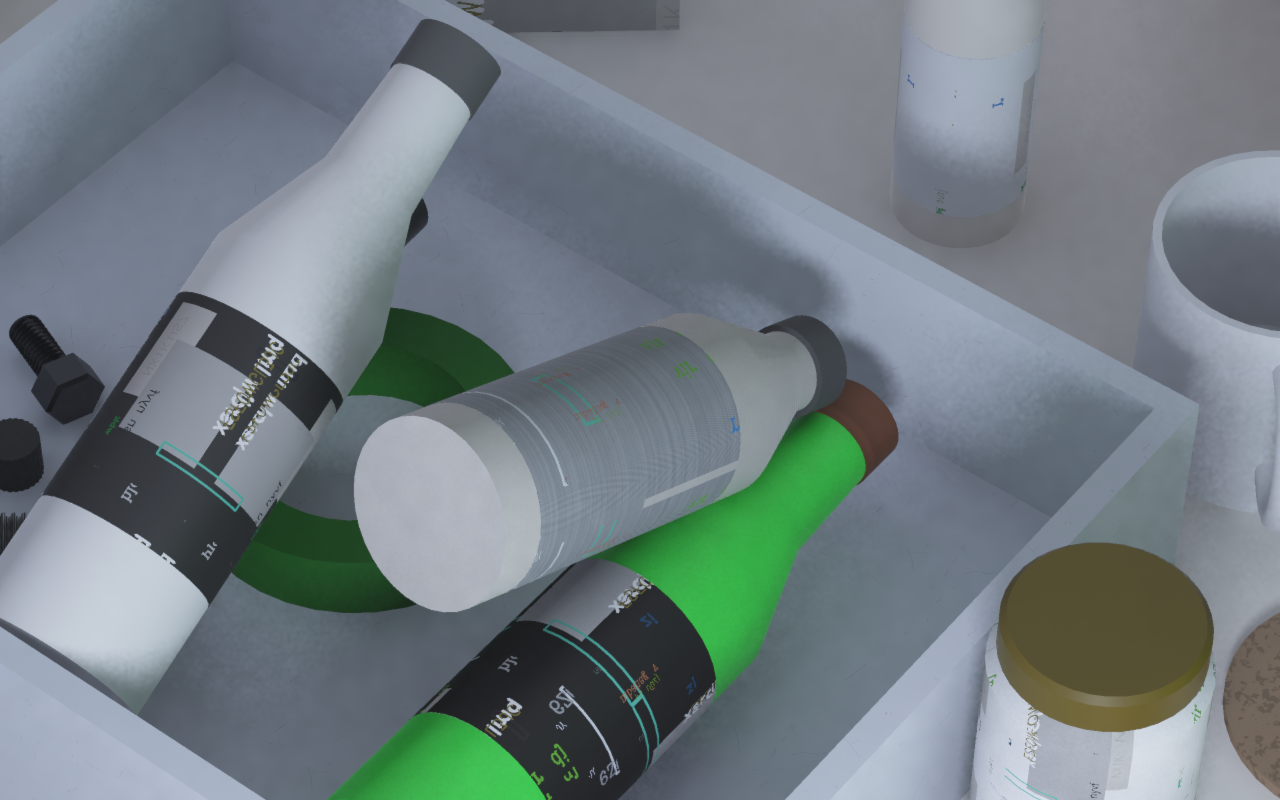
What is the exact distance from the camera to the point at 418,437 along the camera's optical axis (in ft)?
3.84

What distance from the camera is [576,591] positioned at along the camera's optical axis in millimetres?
1239

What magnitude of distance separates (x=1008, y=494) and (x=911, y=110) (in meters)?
0.14

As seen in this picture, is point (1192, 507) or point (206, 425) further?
point (1192, 507)

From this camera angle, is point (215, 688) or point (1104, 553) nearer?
point (1104, 553)

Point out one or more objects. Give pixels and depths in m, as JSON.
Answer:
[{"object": "bottle", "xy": [583, 452], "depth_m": 1.184}]

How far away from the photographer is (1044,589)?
1.17 metres

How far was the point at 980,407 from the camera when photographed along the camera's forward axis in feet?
4.35

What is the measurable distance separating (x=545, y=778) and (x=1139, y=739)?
0.565 feet

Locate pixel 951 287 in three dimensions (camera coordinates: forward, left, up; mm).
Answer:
(1307, -98, 35)

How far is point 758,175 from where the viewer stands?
1.34 metres

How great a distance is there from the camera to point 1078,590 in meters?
1.17

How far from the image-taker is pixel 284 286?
1244mm

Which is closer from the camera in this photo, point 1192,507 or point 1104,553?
point 1104,553

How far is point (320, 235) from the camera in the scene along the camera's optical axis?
4.112 feet

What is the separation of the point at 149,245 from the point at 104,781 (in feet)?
0.89

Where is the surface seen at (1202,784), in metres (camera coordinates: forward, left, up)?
(1.269, -0.171, -0.117)

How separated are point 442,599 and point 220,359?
4.41 inches
